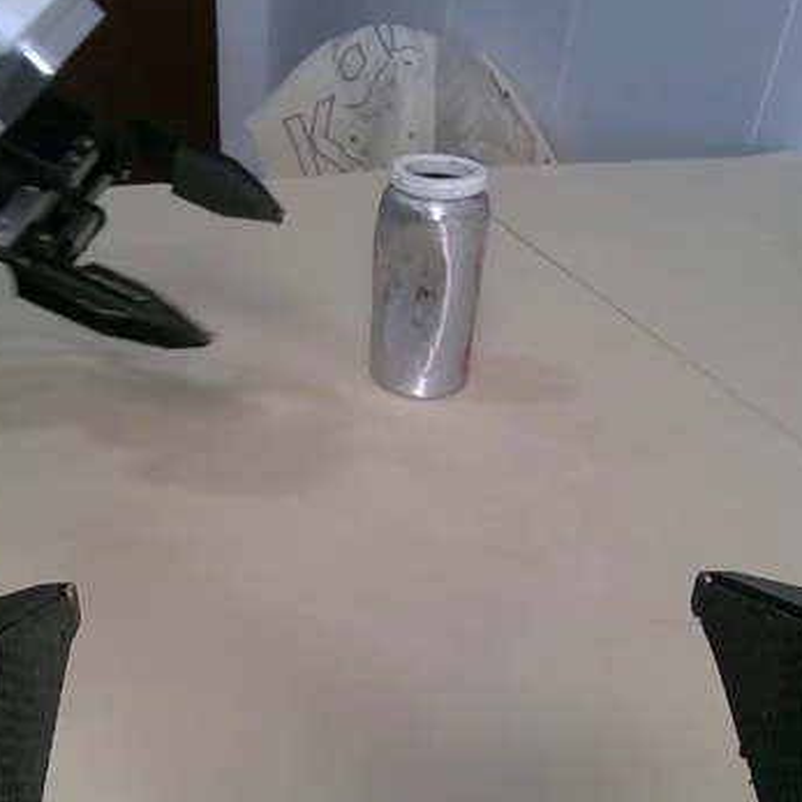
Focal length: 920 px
The jar is roughly 5.0 cm across.
The real-world length of the jar comes to approximately 11.1 cm.
The camera sees the jar at a depth of 41.1 cm.
